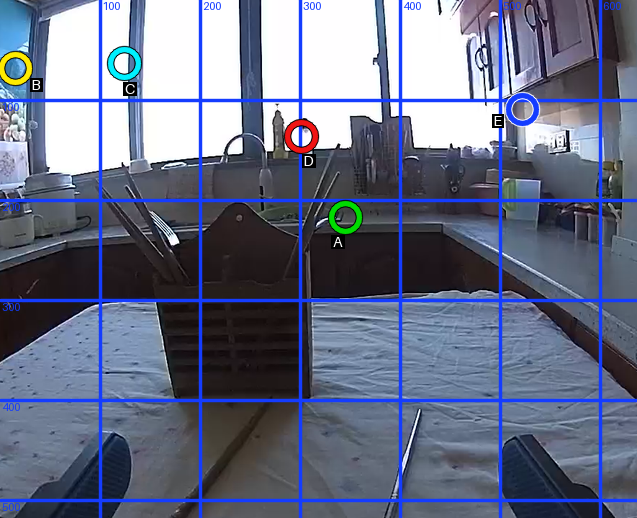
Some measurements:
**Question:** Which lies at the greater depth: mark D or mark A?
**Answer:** mark D

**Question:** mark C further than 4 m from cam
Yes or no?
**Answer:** no

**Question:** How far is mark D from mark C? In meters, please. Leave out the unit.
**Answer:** 1.13

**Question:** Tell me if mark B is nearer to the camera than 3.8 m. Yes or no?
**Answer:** yes

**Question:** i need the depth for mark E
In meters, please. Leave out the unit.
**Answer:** 1.85

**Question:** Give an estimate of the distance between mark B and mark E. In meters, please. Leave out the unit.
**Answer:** 2.71

